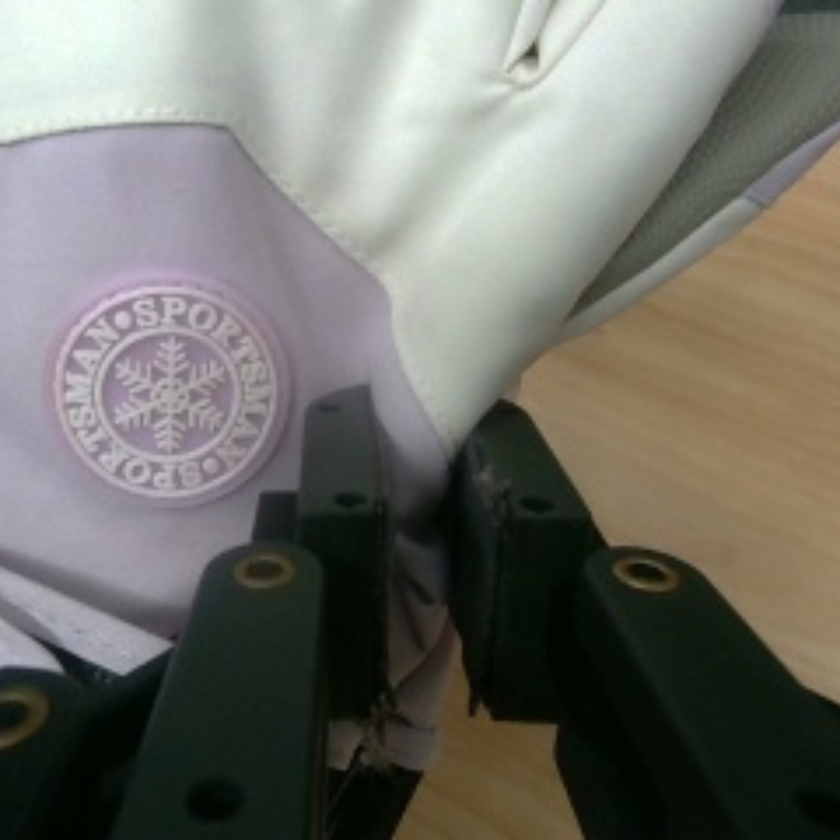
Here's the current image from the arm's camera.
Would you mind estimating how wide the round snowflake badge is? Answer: approx. 1.0 in
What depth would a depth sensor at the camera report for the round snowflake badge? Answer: approx. 3.6 in
